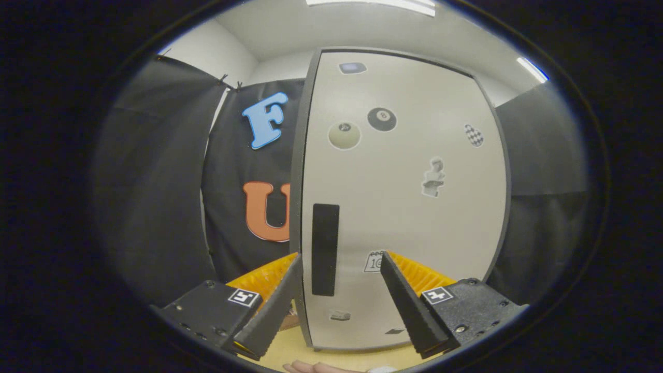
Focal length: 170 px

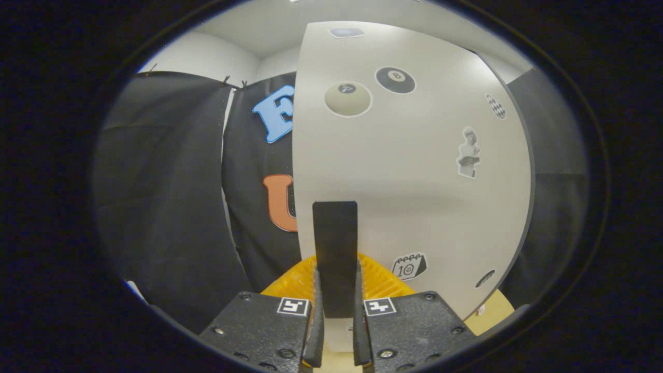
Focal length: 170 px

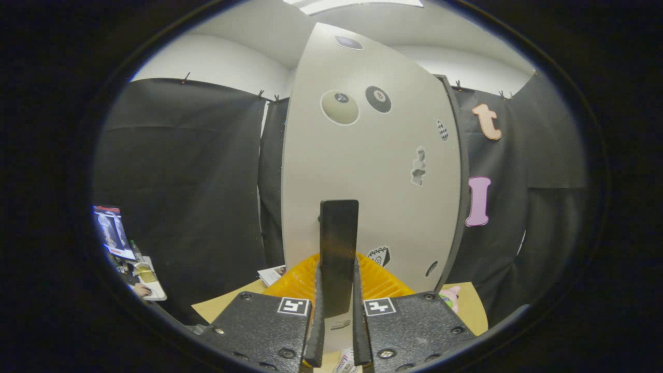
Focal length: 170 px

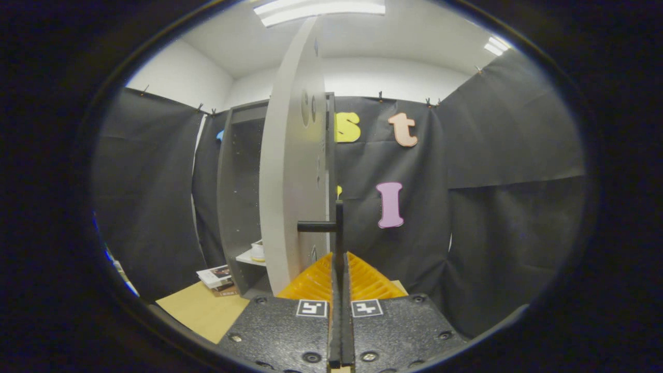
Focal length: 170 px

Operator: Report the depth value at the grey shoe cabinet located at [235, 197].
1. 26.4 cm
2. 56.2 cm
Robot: 2
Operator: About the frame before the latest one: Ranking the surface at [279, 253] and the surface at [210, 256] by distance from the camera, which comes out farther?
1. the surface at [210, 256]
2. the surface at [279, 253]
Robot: 2
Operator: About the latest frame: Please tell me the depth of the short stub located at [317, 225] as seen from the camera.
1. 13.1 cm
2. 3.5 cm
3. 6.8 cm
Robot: 1
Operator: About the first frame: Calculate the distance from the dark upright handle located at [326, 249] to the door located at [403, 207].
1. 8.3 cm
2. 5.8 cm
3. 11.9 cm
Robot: 3
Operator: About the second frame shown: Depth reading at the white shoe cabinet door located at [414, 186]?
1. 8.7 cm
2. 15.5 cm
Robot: 2
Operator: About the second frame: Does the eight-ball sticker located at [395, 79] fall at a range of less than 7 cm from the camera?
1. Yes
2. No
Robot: 2
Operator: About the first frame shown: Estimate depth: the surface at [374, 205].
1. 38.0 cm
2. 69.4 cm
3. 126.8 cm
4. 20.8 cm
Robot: 4
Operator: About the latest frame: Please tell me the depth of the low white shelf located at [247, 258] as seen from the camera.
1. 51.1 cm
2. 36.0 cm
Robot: 1
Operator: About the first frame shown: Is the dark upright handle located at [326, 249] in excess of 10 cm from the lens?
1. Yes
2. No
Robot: 1
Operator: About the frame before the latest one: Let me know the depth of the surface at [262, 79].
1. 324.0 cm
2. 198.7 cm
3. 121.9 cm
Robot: 3
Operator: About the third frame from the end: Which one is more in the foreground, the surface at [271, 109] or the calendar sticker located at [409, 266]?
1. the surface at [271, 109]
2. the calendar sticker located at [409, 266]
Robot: 2
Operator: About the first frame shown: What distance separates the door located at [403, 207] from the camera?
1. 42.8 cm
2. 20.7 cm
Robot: 2
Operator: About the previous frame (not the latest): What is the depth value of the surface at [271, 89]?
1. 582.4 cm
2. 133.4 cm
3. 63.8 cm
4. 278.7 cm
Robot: 2
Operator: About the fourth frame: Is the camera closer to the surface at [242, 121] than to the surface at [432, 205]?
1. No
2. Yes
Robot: 2
